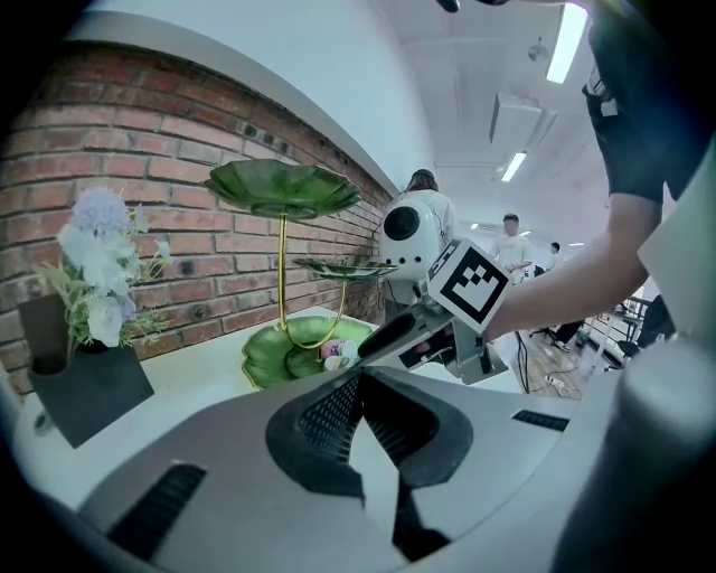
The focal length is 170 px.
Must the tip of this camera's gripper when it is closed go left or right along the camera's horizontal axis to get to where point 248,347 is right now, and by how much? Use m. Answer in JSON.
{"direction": "left", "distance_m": 0.186}

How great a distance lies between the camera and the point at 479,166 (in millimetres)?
2394

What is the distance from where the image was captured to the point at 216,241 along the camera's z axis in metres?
0.361

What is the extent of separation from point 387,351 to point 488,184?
4549 mm

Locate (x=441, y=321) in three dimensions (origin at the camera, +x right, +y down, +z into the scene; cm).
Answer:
(7.8, 3.4, 15.0)

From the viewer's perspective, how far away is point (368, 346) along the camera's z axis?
0.233 m

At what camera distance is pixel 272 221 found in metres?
0.500

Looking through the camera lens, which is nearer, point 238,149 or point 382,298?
point 238,149

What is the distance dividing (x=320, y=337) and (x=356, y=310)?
0.767m

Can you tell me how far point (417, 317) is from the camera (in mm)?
198

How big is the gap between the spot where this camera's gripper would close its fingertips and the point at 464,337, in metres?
0.096

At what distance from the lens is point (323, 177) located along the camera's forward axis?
4.68 inches

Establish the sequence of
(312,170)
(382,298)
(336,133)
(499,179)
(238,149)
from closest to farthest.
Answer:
1. (312,170)
2. (238,149)
3. (336,133)
4. (382,298)
5. (499,179)

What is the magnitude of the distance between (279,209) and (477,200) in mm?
4518

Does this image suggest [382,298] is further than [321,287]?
Yes

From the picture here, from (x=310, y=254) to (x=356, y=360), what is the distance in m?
0.555

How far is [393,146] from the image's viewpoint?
916mm

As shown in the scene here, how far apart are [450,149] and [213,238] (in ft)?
12.232

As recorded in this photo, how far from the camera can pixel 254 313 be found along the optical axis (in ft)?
1.634

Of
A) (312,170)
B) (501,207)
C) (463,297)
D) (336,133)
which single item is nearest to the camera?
(312,170)

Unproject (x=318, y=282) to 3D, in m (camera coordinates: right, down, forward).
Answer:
(-0.185, -0.017, 0.750)

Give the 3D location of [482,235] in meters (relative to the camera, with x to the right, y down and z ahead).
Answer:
(3.057, -1.263, 3.566)

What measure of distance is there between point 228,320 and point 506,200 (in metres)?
4.924

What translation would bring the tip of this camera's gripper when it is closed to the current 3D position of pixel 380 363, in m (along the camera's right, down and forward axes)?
(0.015, 0.029, 0.062)

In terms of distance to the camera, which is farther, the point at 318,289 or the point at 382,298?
the point at 382,298

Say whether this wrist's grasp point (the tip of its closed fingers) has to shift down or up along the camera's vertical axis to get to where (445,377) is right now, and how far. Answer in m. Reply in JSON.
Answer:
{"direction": "down", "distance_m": 0.118}

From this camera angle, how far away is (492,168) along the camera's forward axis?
2316 millimetres
